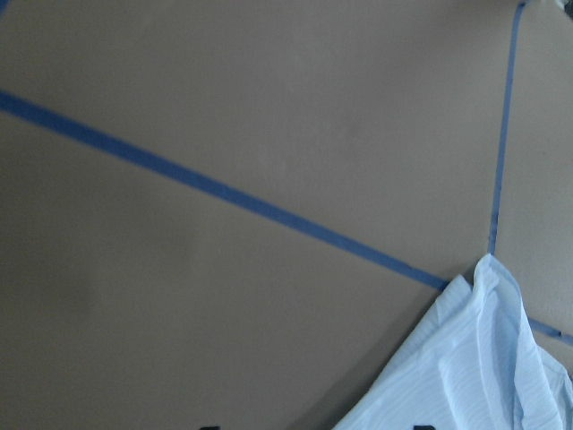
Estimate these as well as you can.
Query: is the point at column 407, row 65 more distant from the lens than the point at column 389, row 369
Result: yes
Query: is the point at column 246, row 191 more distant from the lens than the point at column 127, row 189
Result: yes
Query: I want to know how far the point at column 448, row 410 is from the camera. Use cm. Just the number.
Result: 32.0
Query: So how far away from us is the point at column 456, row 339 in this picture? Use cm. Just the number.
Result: 33.1
